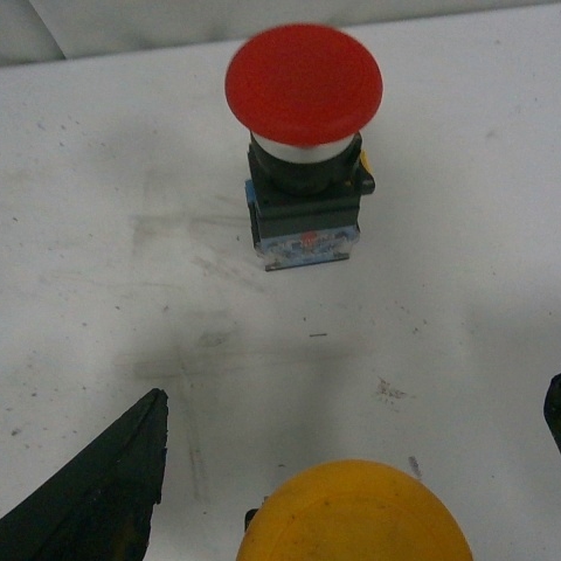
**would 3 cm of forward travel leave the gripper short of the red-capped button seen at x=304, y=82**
Yes.

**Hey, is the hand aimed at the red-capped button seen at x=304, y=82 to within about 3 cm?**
No.

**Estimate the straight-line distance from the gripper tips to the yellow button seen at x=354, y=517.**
~0.031 m.

